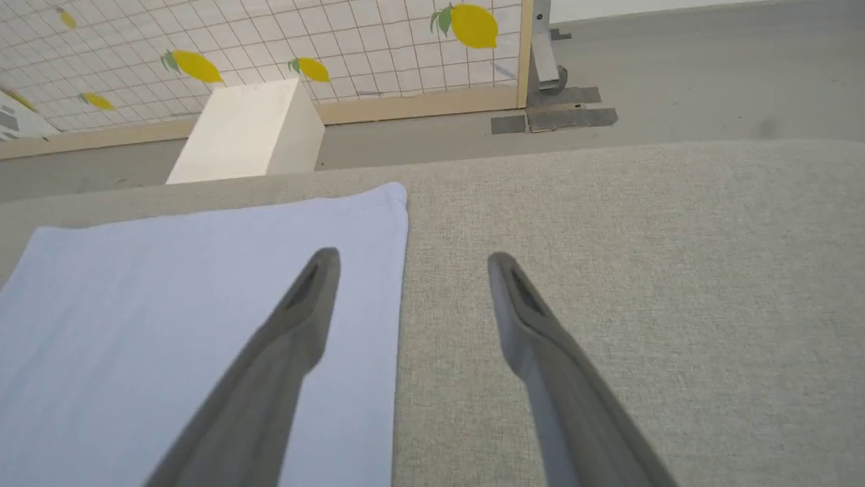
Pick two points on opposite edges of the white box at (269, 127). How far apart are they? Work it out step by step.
Actual size ~ 28.9 cm
Edge pixels: (190, 135), (322, 123)
Apparent size = sqrt((322 - 190)**2 + (135 - 123)**2) = 133 px
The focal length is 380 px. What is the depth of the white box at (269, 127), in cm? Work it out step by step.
Distance = focal length * actual size / apparent size = 380 * 28.9 / 133 = 82.6 cm
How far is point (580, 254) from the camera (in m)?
0.26
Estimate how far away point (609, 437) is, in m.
0.06
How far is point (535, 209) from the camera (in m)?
0.29
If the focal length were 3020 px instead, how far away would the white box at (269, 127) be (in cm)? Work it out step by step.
Distance = focal length * actual size / apparent size = 3020 * 28.9 / 133 = 656.2 cm
